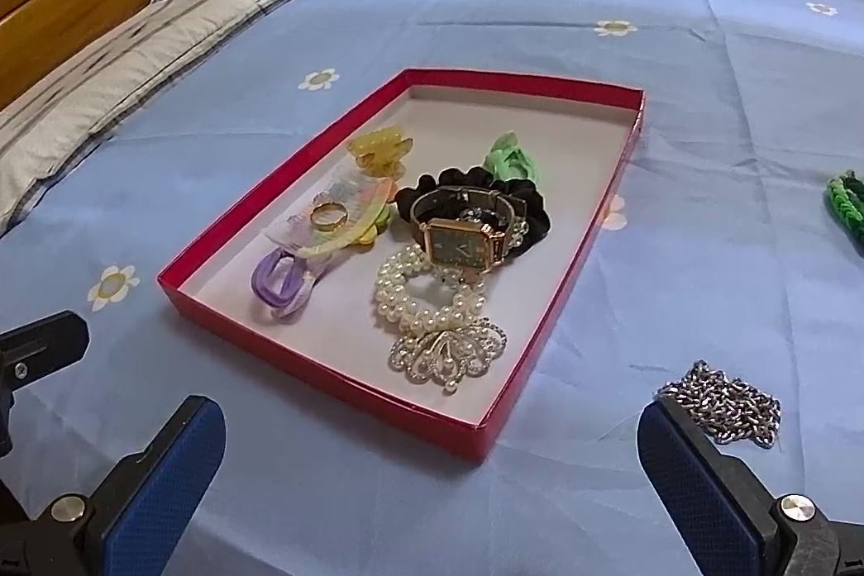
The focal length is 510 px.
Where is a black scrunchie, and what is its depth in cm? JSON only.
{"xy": [529, 204], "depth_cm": 27.7}
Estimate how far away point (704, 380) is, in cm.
19.4
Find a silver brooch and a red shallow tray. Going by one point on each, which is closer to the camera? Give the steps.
Silver brooch: at (441, 357), depth ≈ 22.7 cm
Red shallow tray: at (418, 409), depth ≈ 18.1 cm
Comparison: 18.1 < 22.7
Answer: red shallow tray
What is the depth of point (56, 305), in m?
0.314
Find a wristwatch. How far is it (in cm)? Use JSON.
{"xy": [465, 226], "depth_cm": 23.3}
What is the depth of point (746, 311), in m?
0.216
